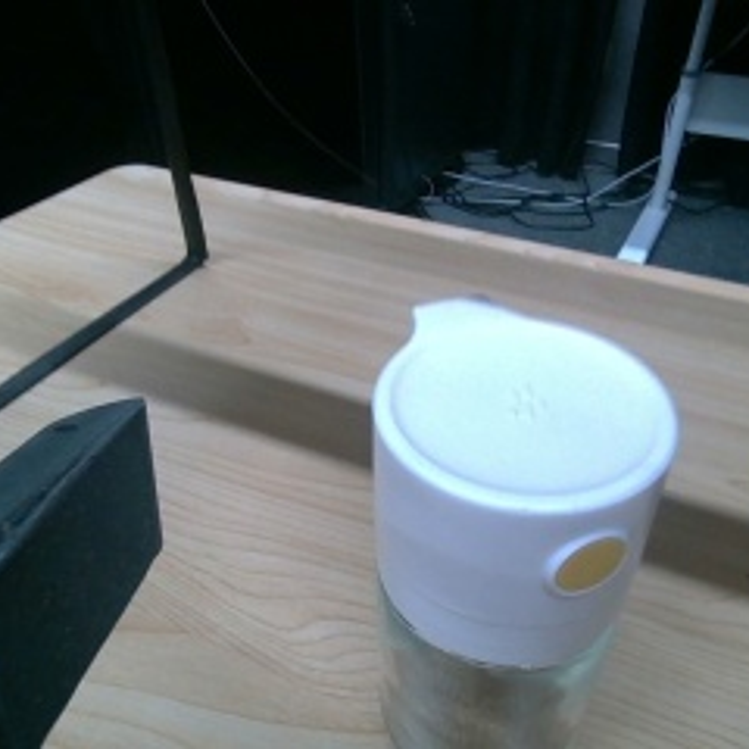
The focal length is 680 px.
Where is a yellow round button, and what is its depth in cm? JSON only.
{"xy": [588, 566], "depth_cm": 11.4}
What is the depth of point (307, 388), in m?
0.32
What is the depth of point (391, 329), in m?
0.36
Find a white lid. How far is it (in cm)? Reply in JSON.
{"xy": [525, 413], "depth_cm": 12.2}
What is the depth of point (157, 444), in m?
0.29
